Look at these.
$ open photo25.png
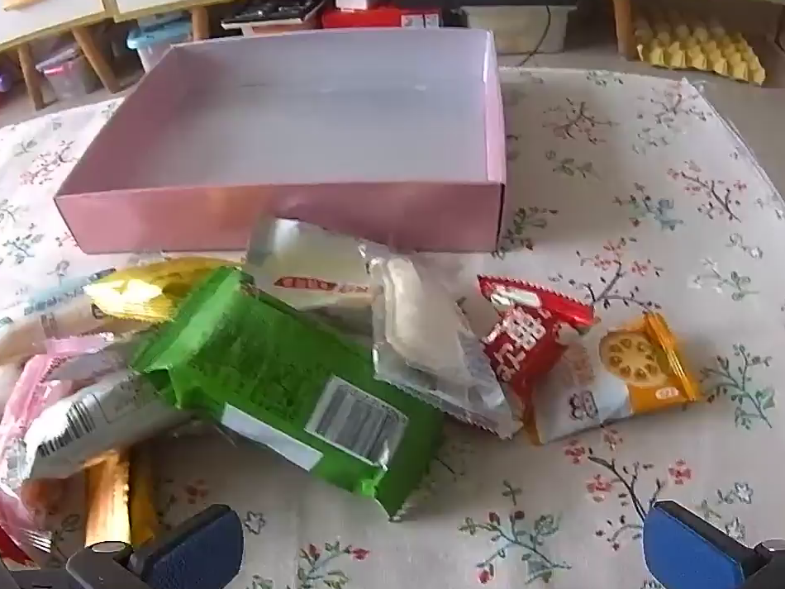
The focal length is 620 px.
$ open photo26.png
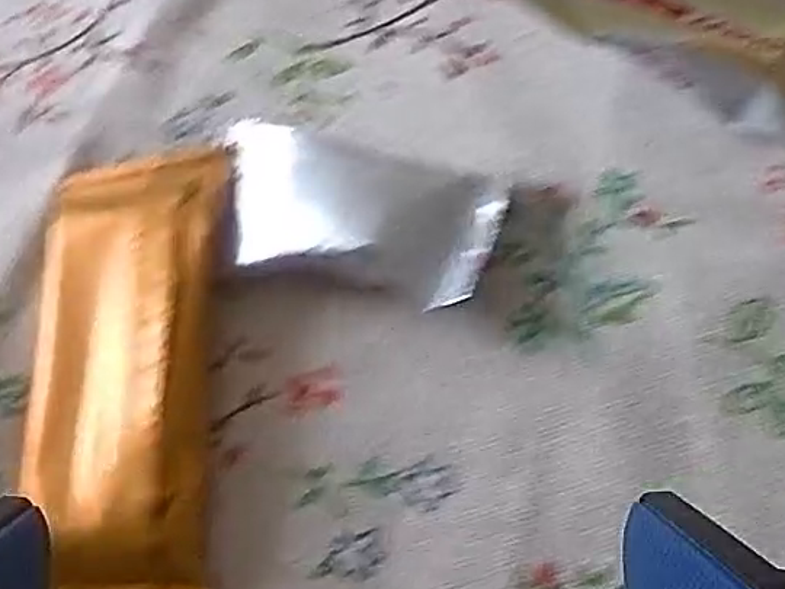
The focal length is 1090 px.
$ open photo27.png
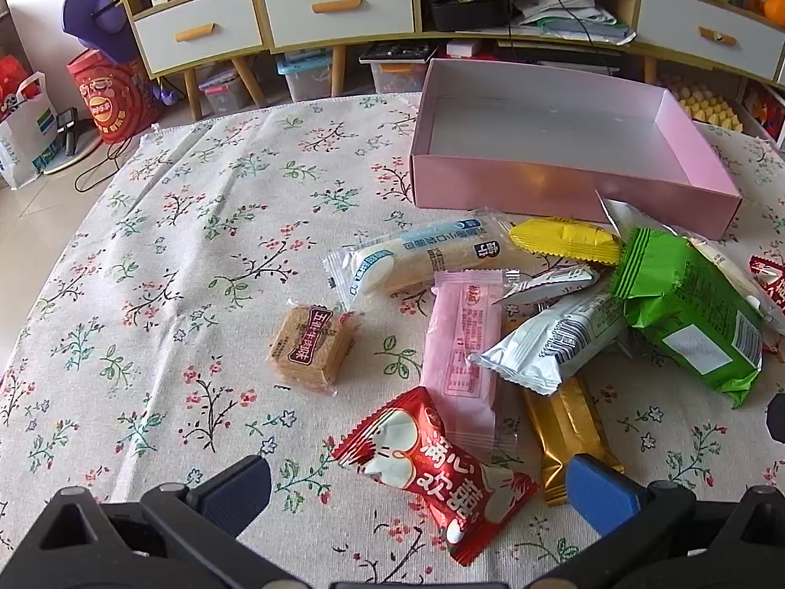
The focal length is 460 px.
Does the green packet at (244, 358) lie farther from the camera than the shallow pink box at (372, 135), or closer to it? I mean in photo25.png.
closer

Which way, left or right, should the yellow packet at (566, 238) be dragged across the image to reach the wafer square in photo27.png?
left

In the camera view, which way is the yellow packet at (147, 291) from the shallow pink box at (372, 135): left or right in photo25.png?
left

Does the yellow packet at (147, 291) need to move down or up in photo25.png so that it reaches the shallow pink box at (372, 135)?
up

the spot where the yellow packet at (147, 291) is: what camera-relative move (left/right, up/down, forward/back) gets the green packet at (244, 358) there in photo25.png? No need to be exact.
52 mm left, 27 mm up and 26 mm forward

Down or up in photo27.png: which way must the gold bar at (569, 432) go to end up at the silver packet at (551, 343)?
up

